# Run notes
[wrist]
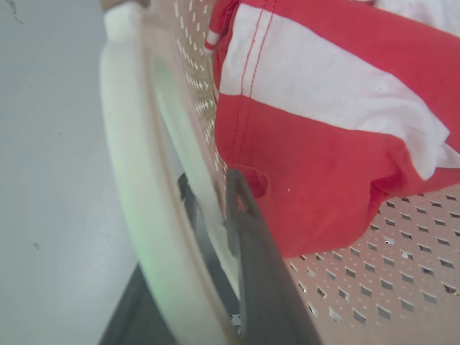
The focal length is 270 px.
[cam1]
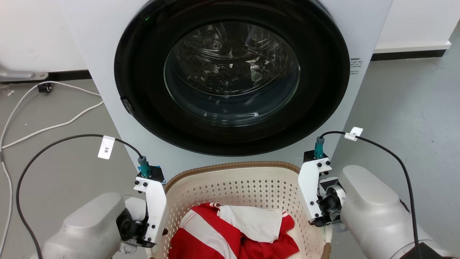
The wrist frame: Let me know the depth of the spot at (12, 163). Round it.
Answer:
The distance from the camera to the spot at (12, 163) is 37 cm.
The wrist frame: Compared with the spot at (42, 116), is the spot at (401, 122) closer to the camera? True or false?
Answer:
true
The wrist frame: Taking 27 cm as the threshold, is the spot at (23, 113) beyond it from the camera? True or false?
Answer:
true
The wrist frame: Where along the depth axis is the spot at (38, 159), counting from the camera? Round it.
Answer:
Relative to the camera, the spot at (38, 159) sits at a depth of 36 cm.
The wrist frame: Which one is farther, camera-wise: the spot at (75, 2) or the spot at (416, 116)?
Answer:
Comparing how far the spot at (75, 2) and the spot at (416, 116) are from the camera, the farther is the spot at (75, 2).
